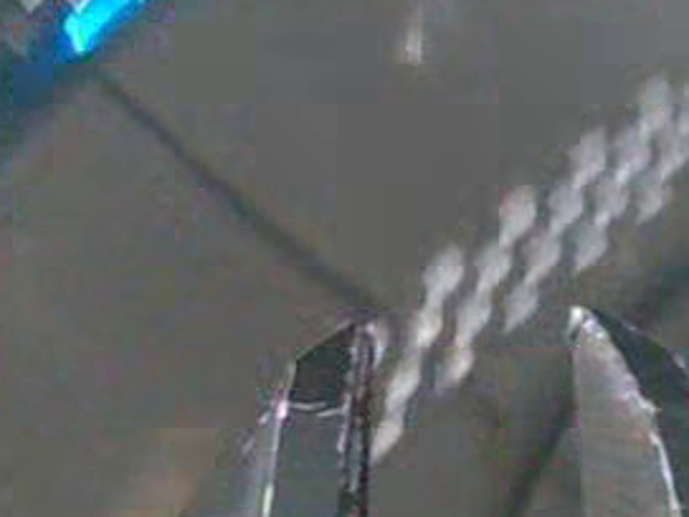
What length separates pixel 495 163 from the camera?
25.3 centimetres

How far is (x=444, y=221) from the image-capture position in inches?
9.88

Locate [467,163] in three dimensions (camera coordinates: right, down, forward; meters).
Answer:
(0.030, -0.023, 0.251)

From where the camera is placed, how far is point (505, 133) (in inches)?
9.95

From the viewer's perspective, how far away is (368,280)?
0.810 ft

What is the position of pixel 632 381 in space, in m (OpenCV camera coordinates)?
(0.025, 0.011, 0.091)

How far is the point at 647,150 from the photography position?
0.855ft

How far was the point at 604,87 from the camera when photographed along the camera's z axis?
256 mm

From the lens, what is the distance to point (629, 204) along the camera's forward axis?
26.2 centimetres

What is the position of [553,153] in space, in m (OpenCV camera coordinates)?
(0.052, -0.026, 0.256)

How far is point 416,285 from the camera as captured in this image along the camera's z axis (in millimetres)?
251

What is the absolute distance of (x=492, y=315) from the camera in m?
0.256
